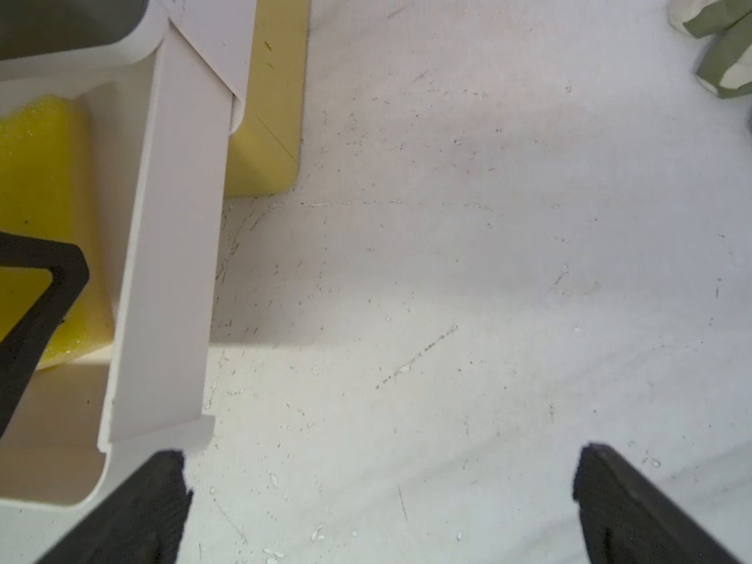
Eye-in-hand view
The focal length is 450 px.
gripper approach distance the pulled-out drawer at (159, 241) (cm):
7.9
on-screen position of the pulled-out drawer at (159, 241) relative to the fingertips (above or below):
above
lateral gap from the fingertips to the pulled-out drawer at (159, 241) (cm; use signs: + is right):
-8.0
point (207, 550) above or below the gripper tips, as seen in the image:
below
